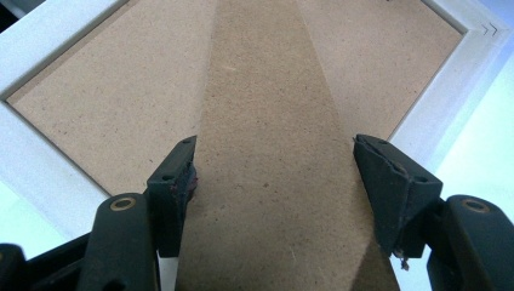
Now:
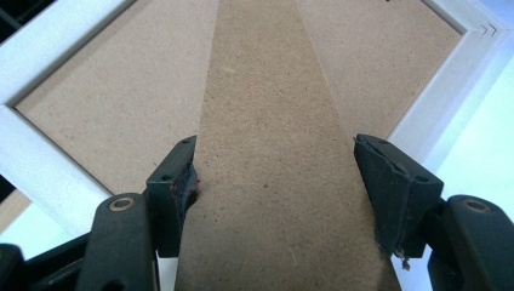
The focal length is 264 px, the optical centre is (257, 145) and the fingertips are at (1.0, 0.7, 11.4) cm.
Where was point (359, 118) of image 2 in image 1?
[361, 116]
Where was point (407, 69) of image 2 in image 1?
[409, 68]
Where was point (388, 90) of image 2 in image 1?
[390, 88]
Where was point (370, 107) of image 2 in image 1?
[372, 105]
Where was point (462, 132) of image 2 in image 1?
[461, 133]
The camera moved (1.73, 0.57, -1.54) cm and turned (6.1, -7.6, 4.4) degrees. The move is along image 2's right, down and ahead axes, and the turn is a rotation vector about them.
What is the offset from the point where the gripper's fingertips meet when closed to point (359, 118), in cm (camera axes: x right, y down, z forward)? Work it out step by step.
Match in image 1: (361, 116)
Lens distortion: small
With the camera's turn undone = (361, 116) rotated by (-6.1, 7.6, -4.4) degrees = (401, 134)
Disparity in x = 401 - 359 = 42 px
Pixels from centre = 401 - 257 = 144 px
Depth = (focal length * move right - pixels from centre * move ahead) / disparity = (264 * 1.73 - 144 * (-1.54)) / 42 = (456.72 - (-221.76)) / 42 = 678.48 / 42 = 16.2 cm
Right of the camera = (x - centre x) * depth / focal length = (359 - 257) * 16.2 / 264 = 6.3 cm
Down from the camera = (y - centre y) * depth / focal length = (118 - 145) * 16.2 / 264 = -1.7 cm
Offset = (right, down, depth) - fingertips = (6.3, -1.7, 16.2) - (1.0, 0.7, 11.4) = (5.3, -2.4, 4.8) cm
Is that point where the fingertips would close? no
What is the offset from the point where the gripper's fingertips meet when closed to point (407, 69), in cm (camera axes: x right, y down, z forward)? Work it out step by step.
Match in image 1: (409, 68)
Lens distortion: small
With the camera's turn undone = (409, 68) rotated by (-6.1, 7.6, -4.4) degrees = (448, 79)
Disparity in x = 448 - 407 = 41 px
Pixels from centre = 448 - 257 = 191 px
Depth = (focal length * move right - pixels from centre * move ahead) / disparity = (264 * 1.73 - 191 * (-1.54)) / 41 = (456.72 - (-294.14)) / 41 = 750.86 / 41 = 18.3 cm
Right of the camera = (x - centre x) * depth / focal length = (407 - 257) * 18.3 / 264 = 10.4 cm
Down from the camera = (y - centre y) * depth / focal length = (69 - 145) * 18.3 / 264 = -5.3 cm
Offset = (right, down, depth) - fingertips = (10.4, -5.3, 18.3) - (1.0, 0.7, 11.4) = (9.4, -6.0, 6.9) cm
Is that point where the fingertips would close? no
